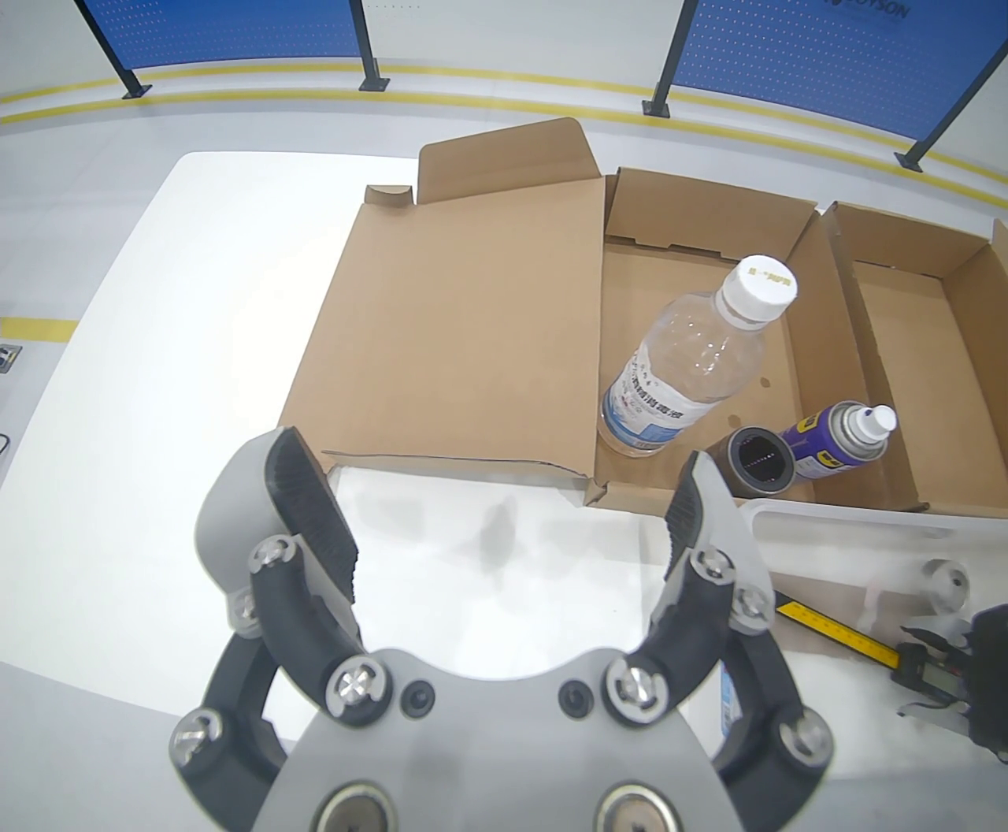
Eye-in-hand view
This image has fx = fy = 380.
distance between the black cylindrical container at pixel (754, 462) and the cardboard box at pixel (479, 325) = 0.241 metres
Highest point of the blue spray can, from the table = 0.115 metres
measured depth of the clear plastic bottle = 0.199 metres
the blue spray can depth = 0.235 metres
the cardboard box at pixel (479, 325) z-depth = 0.329 metres
